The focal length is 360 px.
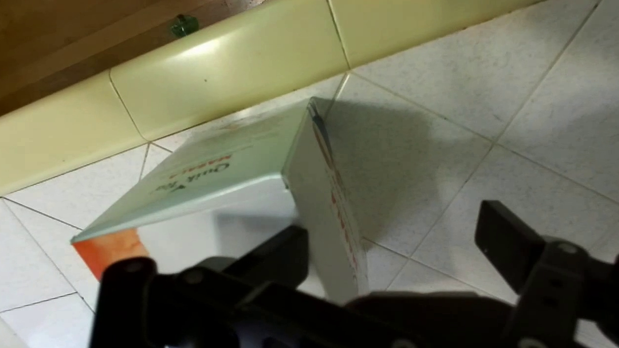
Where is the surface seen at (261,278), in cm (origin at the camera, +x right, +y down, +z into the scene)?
(-1.4, 3.2, 11.0)

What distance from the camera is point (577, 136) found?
0.231 m

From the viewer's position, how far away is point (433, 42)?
0.216 meters

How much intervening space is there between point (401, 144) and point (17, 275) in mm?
369

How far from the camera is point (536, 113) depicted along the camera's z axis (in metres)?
0.228

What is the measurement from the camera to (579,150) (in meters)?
0.235

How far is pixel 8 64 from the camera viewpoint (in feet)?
3.963

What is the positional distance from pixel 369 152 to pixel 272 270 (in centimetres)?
16.7

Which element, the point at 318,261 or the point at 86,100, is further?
the point at 86,100

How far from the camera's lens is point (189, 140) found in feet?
0.833

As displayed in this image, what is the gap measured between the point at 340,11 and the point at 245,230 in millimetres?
144

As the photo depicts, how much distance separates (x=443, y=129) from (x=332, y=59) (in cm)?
8.6

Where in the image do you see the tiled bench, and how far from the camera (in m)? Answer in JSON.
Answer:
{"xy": [435, 80], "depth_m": 0.226}

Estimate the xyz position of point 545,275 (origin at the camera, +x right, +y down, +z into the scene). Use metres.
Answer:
(0.062, 0.027, 0.094)

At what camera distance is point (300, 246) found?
0.132m

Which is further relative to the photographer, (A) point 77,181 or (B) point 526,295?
(A) point 77,181

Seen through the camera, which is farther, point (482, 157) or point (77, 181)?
point (77, 181)

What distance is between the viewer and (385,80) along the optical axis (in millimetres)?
229
